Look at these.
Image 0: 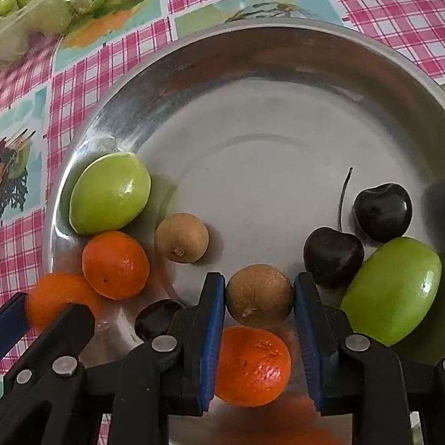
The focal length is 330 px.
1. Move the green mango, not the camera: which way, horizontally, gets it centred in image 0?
left
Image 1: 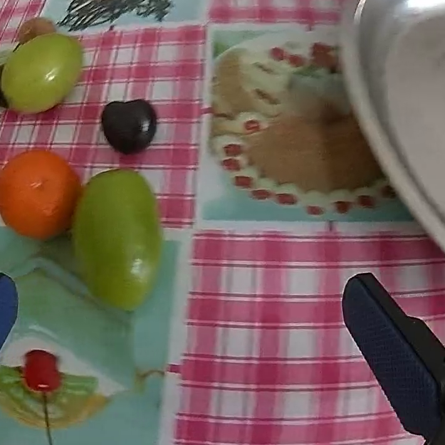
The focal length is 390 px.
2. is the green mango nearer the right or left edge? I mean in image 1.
left
